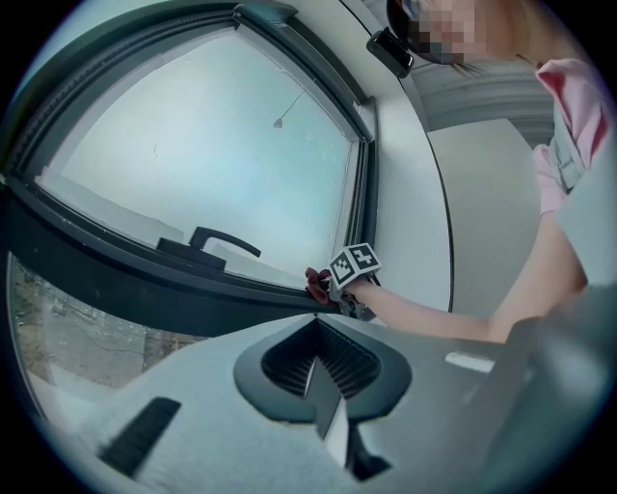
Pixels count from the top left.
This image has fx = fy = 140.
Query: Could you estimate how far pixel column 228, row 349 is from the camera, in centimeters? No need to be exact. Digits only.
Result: 6
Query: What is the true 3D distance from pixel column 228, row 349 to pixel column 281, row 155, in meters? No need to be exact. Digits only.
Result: 0.44
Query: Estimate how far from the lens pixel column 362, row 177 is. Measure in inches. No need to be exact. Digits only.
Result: 21
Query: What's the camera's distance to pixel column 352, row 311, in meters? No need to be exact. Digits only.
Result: 0.31
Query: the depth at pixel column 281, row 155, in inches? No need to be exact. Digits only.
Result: 15
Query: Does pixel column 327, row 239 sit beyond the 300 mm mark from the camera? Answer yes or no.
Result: yes
